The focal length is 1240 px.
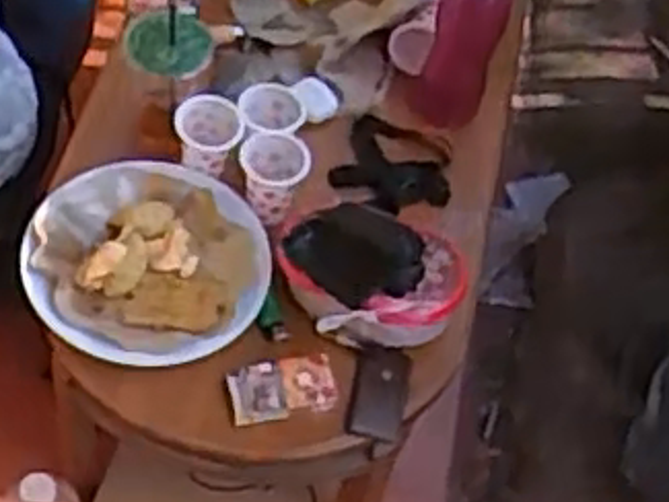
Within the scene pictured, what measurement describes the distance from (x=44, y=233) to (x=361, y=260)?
1.048 ft

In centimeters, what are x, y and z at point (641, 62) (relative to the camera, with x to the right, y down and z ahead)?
(53.3, -32.8, 217.3)

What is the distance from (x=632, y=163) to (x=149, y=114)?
99.6 cm

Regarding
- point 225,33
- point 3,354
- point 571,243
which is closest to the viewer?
point 225,33

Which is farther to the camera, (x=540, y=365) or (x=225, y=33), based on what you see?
(x=540, y=365)

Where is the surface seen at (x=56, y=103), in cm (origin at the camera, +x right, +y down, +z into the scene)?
(-38.7, -20.5, 170.8)

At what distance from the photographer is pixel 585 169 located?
2.092 metres

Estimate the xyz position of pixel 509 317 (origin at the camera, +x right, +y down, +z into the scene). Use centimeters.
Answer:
(26.0, 9.9, 185.2)

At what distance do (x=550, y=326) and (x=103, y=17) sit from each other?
3.060 ft

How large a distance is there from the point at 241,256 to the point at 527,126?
984 millimetres

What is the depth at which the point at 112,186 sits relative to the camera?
50.71 inches

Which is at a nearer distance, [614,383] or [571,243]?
[614,383]

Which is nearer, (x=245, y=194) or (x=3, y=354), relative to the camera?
(x=245, y=194)

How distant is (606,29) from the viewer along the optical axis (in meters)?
2.184

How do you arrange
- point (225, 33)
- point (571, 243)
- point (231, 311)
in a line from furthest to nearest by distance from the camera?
point (571, 243) > point (225, 33) > point (231, 311)

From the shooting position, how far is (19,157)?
1.477 m

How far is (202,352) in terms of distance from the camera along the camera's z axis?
1197 millimetres

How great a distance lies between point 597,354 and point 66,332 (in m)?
0.785

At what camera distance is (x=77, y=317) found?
1.187 m

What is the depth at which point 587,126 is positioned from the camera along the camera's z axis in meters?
2.115

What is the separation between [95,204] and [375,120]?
34.6 centimetres

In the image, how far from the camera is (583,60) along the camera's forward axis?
220.1 cm

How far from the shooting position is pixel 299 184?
1.294 m
